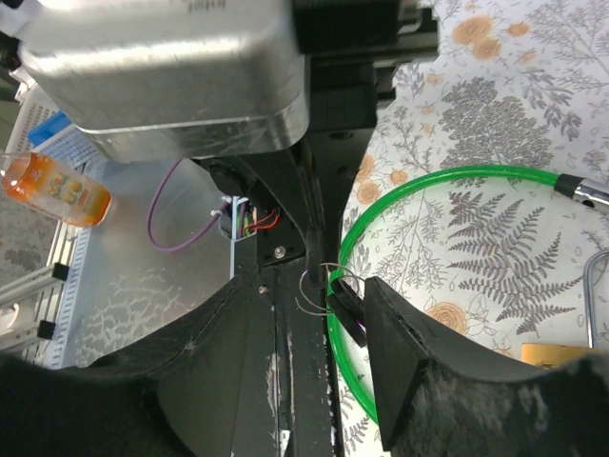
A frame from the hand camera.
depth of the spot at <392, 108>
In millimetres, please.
Estimated at 519 mm.
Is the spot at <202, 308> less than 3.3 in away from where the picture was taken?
Nope
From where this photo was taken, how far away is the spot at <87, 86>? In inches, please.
It's roughly 2.5 in from the lens.
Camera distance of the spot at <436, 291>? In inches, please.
Depth: 15.5 in.
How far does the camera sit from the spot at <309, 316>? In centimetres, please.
I'd estimate 45.3 cm.
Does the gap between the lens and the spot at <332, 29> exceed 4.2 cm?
Yep
